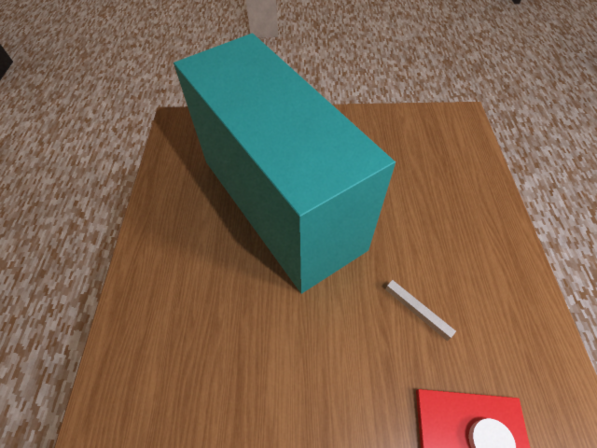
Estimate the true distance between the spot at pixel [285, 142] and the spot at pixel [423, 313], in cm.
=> 22 centimetres
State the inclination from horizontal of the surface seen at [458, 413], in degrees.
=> 0 degrees
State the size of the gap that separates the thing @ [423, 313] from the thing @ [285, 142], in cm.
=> 5 centimetres
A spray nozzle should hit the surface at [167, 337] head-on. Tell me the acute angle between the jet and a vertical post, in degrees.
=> 0 degrees
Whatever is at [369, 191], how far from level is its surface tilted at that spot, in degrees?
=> 90 degrees
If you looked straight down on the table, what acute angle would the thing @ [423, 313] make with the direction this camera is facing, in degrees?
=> 44 degrees
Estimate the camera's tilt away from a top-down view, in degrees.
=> 33 degrees
